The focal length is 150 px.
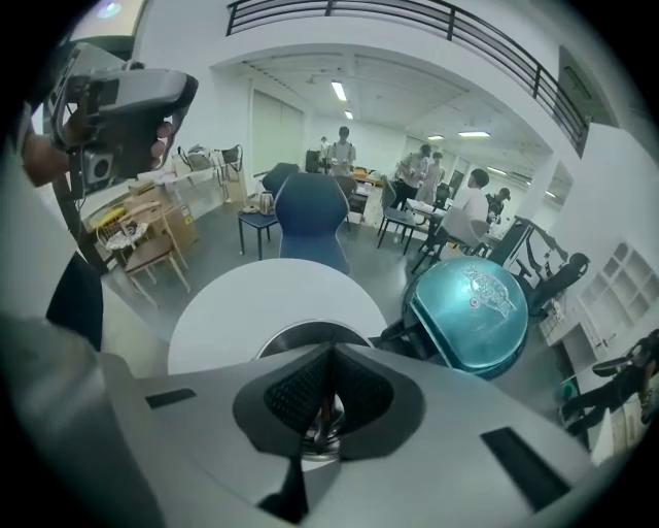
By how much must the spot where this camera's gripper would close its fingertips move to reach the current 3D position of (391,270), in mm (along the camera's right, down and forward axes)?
(701, -16, 1633)

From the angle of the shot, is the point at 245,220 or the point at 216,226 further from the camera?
the point at 216,226

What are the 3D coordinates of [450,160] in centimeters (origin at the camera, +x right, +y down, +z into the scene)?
(557.0, -503.5, 541.9)

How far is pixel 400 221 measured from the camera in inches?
65.23

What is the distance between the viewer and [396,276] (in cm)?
167.0

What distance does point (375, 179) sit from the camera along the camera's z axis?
20.880 feet

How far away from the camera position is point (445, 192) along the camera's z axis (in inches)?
162.33

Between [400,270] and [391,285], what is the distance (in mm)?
299

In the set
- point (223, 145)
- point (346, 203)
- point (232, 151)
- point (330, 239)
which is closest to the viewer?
point (346, 203)

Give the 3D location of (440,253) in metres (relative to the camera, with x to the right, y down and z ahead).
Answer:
(0.936, -0.124, 1.189)

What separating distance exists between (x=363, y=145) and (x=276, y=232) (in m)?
6.269

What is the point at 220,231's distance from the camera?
74.07 inches

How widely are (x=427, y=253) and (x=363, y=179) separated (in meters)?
6.237

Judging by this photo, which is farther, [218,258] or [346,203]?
[218,258]

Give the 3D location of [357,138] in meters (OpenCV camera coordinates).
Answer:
(1.080, -5.367, 5.380)

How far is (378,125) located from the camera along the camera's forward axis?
484.3 cm

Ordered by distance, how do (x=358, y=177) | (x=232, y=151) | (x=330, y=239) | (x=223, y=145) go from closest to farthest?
(x=330, y=239), (x=232, y=151), (x=223, y=145), (x=358, y=177)

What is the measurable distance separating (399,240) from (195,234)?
2.874m

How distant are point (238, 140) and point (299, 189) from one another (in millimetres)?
3143

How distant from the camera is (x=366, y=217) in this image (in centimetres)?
284.1

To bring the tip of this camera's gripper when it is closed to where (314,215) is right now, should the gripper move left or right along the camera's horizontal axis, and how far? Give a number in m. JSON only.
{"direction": "left", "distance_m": 0.110}

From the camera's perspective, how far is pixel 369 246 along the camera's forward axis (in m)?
2.043

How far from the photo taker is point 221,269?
1397 mm

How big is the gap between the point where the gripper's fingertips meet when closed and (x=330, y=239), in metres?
1.075

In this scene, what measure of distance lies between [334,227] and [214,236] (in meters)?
1.721

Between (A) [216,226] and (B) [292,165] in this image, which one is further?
(A) [216,226]
